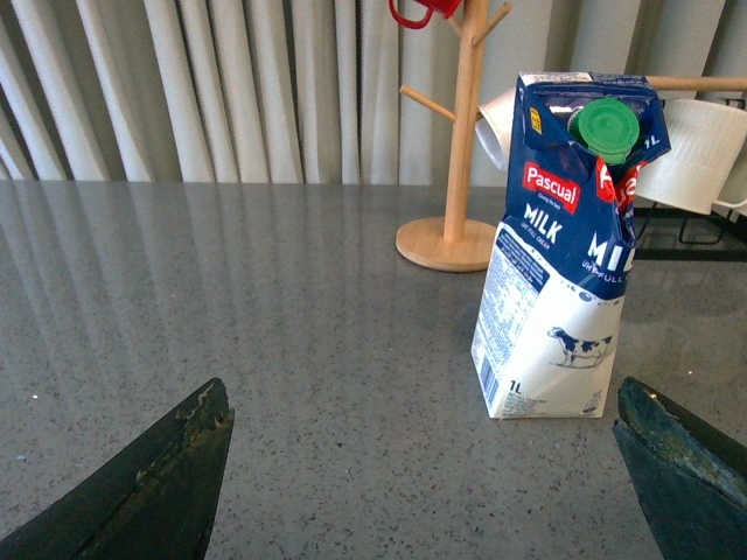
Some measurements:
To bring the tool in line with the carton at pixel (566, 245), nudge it right.
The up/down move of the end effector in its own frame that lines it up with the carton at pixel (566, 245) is 0.032m down.
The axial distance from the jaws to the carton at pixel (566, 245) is 0.141m.
